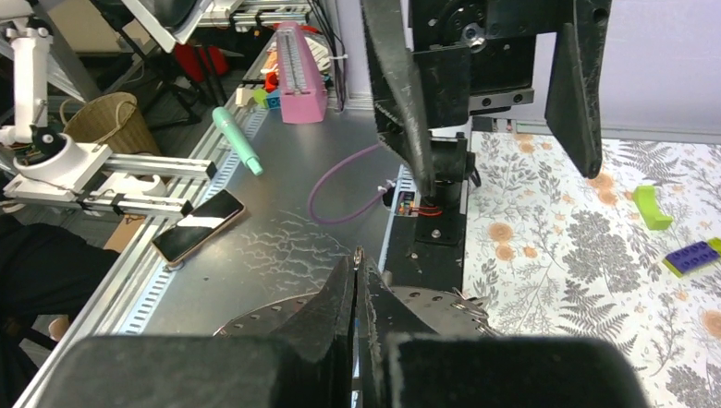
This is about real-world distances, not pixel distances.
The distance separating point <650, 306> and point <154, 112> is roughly 2.661 metres.
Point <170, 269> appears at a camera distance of 0.676 metres.
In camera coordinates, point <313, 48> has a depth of 1.084 metres.
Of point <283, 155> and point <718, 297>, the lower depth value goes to point <718, 297>.
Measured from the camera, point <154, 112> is 2.483 metres away.
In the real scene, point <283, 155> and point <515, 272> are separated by 0.507 metres, point to point.
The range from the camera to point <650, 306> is 0.552 metres.
